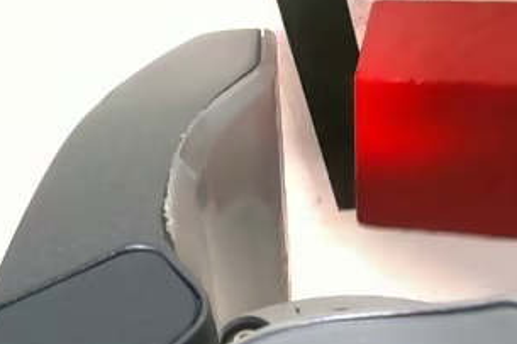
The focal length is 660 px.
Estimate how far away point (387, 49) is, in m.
0.142
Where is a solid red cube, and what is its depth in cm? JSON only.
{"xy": [456, 82], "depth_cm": 12.8}
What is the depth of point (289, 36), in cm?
17.8
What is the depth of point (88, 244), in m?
0.075
